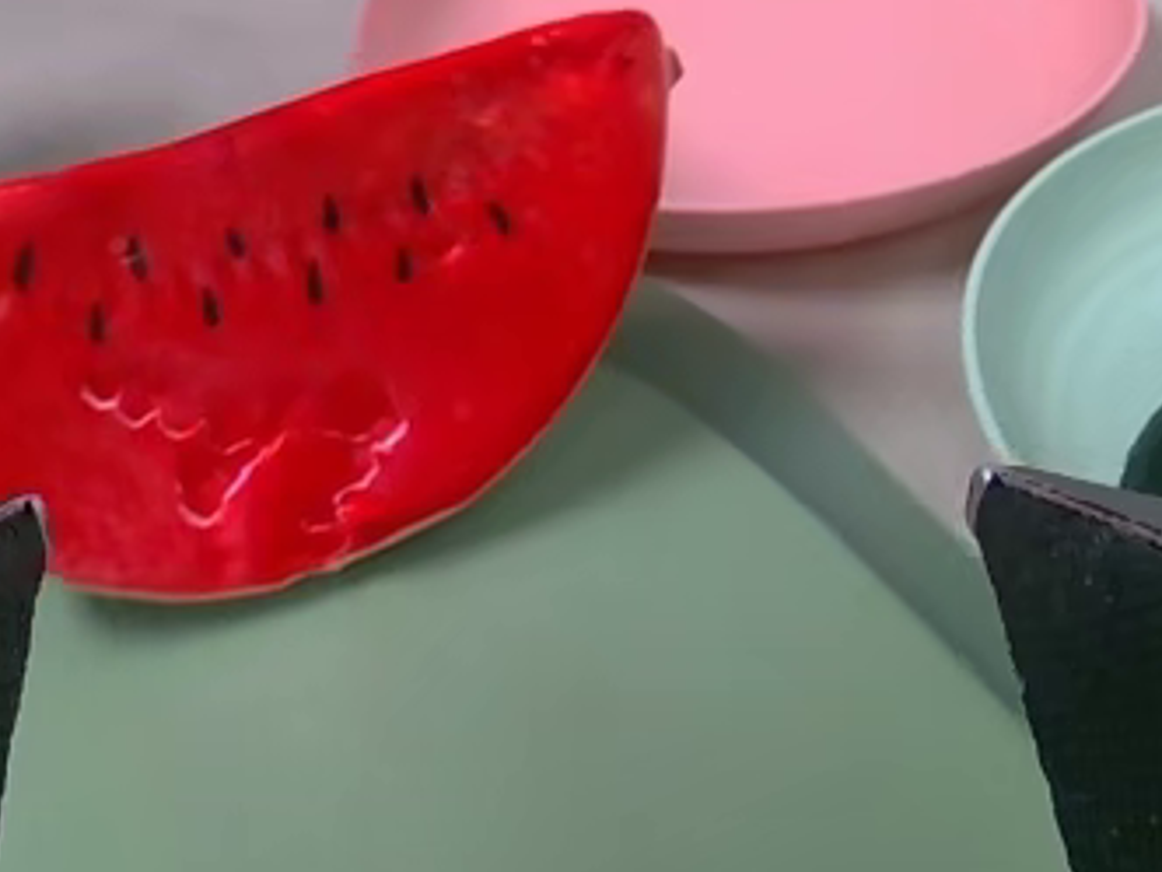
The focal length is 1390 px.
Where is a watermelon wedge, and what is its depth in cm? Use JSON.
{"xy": [253, 341], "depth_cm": 23.5}
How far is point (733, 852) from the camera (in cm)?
20.3
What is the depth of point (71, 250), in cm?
22.5
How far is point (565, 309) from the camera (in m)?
0.246
